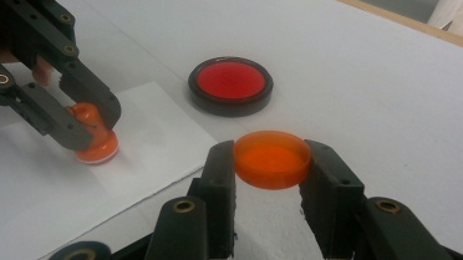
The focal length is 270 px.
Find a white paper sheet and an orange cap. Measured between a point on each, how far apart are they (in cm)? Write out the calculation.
White paper sheet: pixel (51, 195), depth ≈ 15.1 cm
Orange cap: pixel (101, 151), depth ≈ 16.0 cm
Offset in the image plane ≈ 3.5 cm
Depth offset = 16.0 - 15.1 = 0.9 cm
Distance = √(offset in the image plane² + depth offset²) = √(3.5² + 0.9²) = 3.6 cm
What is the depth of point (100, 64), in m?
0.246
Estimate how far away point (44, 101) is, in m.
0.135
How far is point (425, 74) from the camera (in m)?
0.270
